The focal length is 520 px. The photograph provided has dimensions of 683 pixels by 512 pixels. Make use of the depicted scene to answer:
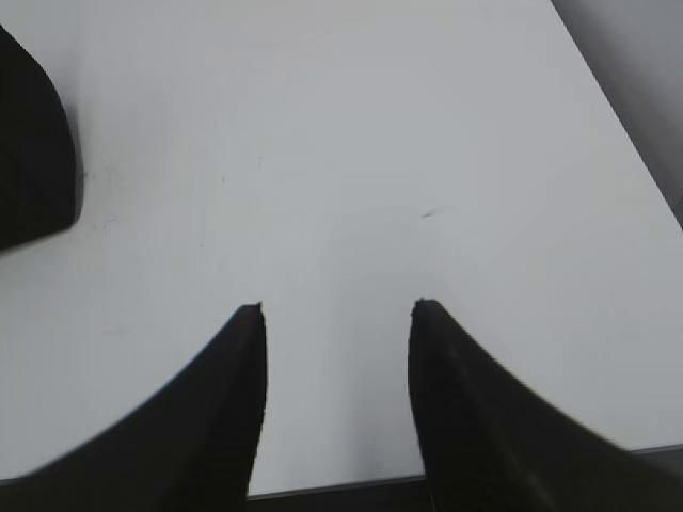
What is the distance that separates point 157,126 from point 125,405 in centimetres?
23.3

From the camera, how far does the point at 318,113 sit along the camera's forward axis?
438 mm

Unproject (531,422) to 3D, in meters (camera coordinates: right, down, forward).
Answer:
(0.026, 0.026, 0.073)

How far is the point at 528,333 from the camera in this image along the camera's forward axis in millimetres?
326

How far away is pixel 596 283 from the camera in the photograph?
341mm

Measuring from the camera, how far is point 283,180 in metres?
0.403

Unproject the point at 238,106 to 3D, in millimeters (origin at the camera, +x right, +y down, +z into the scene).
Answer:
(-90, -112, 449)

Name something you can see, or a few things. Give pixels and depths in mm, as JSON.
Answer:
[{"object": "bag", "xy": [32, 160], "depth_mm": 356}]

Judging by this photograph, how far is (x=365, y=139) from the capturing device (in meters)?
0.420

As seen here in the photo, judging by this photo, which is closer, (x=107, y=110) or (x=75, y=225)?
(x=75, y=225)

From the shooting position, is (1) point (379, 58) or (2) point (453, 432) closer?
(2) point (453, 432)

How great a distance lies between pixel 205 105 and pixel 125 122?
69 millimetres

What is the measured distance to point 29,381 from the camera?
333 millimetres

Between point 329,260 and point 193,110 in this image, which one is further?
point 193,110

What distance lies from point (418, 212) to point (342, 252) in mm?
64

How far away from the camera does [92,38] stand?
0.511 metres

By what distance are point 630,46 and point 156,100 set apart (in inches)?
16.31

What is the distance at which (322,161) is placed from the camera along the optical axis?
0.411m
